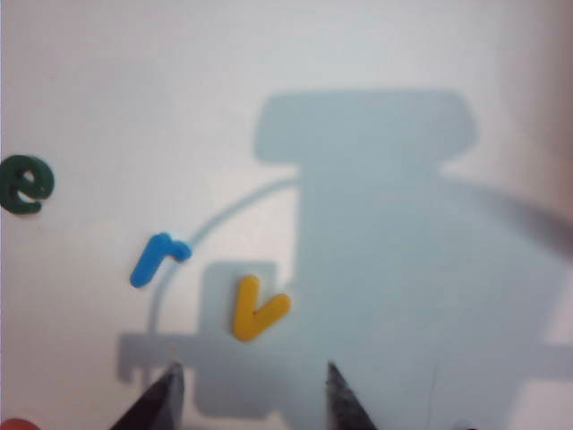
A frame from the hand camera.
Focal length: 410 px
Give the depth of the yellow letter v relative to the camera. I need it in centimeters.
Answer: 15.9 cm
